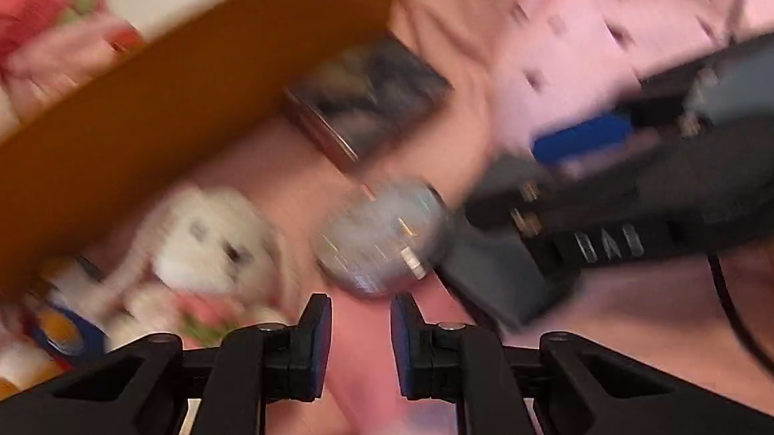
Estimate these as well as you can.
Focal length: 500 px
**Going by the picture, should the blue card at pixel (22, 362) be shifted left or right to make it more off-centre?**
Left.

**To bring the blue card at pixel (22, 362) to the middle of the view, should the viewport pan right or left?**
Left.

